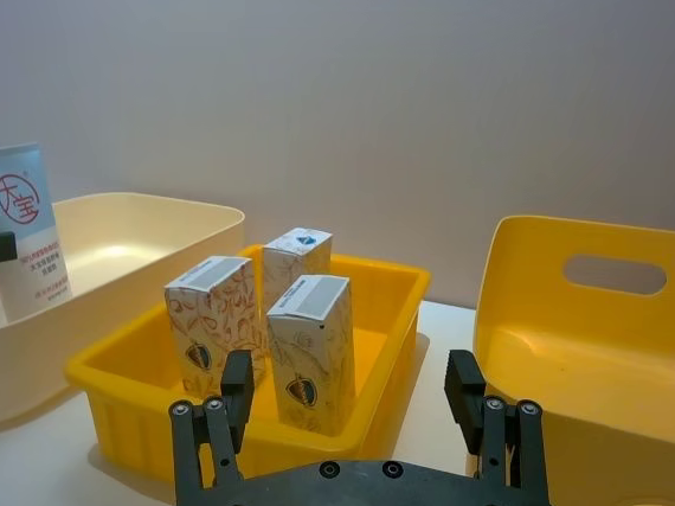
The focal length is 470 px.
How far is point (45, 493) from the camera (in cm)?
27.3
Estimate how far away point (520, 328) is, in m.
0.443
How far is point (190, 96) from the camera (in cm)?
54.9
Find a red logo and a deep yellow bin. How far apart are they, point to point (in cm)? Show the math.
Red logo: at (19, 198), depth ≈ 34.8 cm
Deep yellow bin: at (120, 391), depth ≈ 24.9 cm
Gap in the image plane ≈ 17.0 cm
Depth gap = 34.8 − 24.9 = 9.9 cm
Total distance = √(gap in the image plane² + depth gap²) = √(17.0² + 9.9²) = 19.7 cm
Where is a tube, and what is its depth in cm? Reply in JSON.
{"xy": [4, 180], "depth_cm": 33.8}
